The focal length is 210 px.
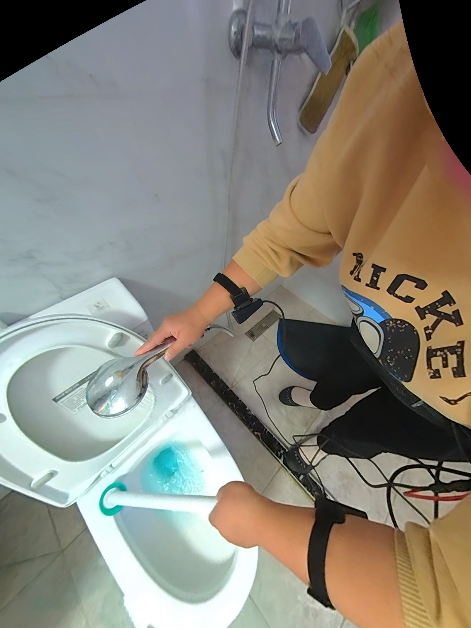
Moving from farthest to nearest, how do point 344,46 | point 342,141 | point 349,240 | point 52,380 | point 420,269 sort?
1. point 344,46
2. point 52,380
3. point 349,240
4. point 342,141
5. point 420,269

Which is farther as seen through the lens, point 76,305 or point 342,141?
point 76,305

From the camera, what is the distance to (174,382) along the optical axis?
61.2cm

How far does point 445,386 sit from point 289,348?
1.158m

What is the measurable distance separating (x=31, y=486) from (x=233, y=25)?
104.7 cm

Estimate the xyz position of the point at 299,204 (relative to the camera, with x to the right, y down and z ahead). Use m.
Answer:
(0.090, -0.153, 0.290)

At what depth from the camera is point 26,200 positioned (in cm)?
38.4

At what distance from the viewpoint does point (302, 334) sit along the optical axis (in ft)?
4.433

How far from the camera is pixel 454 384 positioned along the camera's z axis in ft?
0.523

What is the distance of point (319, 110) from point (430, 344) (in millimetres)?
896

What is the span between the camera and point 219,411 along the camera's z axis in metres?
1.029

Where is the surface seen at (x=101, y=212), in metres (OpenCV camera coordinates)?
(-0.297, -0.224, 0.457)

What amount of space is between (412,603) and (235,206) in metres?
0.875

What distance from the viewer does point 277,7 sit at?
0.440 meters

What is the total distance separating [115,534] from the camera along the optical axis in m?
0.511

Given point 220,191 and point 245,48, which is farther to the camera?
point 220,191

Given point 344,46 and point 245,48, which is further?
point 344,46

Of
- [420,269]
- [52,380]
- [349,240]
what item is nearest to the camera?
[420,269]

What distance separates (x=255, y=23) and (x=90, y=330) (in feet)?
2.332

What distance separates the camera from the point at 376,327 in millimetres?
250

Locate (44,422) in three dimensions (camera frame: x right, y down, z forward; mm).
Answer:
(-404, 230, 437)

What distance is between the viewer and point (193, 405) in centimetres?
67.7

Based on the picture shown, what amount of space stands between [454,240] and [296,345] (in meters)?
1.198
